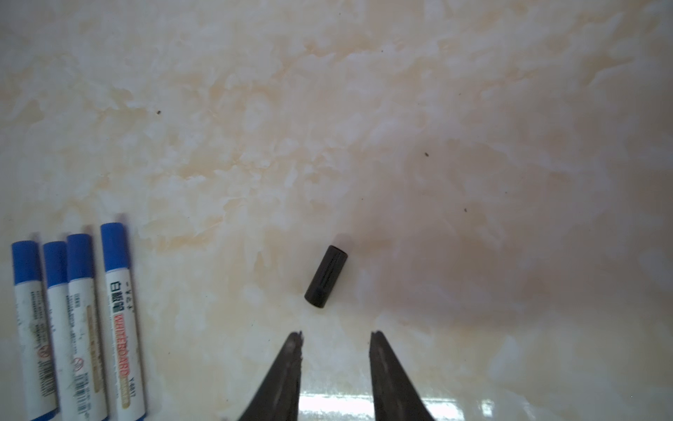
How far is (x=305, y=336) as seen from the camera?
0.500ft

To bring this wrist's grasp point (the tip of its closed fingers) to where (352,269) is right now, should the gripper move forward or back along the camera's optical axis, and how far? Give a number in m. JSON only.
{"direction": "forward", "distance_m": 0.056}

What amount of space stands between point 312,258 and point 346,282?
2.7 cm

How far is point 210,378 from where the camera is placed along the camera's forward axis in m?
0.163

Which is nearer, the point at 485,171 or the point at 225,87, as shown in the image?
the point at 485,171

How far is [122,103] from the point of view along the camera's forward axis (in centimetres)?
20.9

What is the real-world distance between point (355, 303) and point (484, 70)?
0.519 feet

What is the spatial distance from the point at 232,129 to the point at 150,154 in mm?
77

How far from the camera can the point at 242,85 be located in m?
0.184

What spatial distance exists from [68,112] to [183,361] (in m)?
0.242

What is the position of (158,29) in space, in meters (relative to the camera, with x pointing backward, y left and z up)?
(-0.209, 0.157, 0.151)

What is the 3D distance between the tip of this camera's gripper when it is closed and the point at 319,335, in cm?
6.2

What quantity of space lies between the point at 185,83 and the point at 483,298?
0.860 ft

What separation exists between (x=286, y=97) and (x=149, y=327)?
0.628 ft

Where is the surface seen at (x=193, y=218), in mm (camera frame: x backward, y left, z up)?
(-180, 108, -5)

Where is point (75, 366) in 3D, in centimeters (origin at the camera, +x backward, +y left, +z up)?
(-17.3, 19.1, -10.7)

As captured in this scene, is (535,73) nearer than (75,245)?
Yes

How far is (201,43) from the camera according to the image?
0.197 metres

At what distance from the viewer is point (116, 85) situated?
0.213 meters

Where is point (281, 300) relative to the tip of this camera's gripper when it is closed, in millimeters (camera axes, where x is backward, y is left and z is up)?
(-64, 34, -5)

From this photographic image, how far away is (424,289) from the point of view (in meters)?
0.141

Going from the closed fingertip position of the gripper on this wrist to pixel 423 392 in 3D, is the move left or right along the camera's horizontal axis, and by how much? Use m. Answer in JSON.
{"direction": "right", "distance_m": 0.052}

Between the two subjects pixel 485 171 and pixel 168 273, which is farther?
pixel 168 273

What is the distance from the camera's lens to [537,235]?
0.431 feet

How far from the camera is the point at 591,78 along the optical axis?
0.134m
